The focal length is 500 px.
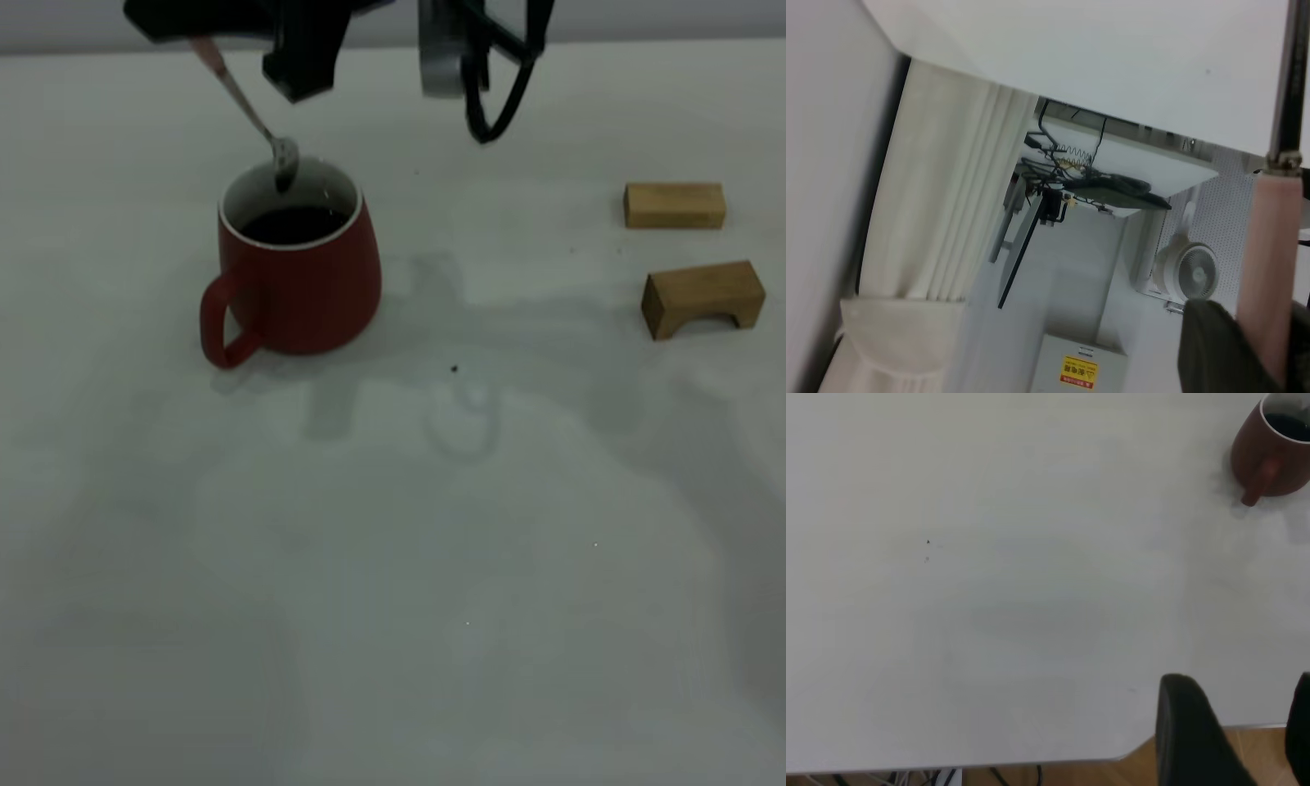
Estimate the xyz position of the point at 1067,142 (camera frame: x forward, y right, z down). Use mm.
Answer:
(1247, 59, -146)

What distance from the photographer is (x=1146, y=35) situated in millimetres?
451

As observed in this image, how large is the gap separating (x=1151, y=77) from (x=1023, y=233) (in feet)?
3.767

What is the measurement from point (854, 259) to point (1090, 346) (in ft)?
6.766

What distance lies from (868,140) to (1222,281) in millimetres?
2022

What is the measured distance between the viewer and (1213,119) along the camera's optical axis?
597mm

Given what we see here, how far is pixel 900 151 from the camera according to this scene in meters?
0.705

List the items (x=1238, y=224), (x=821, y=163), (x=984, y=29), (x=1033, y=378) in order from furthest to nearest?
(x=1033, y=378) > (x=1238, y=224) > (x=821, y=163) > (x=984, y=29)

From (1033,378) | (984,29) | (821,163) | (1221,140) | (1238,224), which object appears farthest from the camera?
(1033,378)

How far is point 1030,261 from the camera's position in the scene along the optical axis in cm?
268.4

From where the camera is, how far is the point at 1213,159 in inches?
43.55

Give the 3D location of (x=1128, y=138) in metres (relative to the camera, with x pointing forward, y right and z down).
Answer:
(1.112, 0.188, -0.141)

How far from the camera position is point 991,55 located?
60.3 cm

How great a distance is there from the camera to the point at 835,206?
0.655 m

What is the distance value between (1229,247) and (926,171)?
195.9 centimetres

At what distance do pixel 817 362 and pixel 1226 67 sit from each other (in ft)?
2.155

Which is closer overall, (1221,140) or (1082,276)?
(1221,140)

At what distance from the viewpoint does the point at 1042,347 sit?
8.618 feet

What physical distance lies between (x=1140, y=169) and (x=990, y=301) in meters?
1.600

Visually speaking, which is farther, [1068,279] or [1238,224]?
[1068,279]

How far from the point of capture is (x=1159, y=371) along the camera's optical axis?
265.4 centimetres

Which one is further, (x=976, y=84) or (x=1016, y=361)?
(x=1016, y=361)

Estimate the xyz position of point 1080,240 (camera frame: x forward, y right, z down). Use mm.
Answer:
(2682, 202, 213)
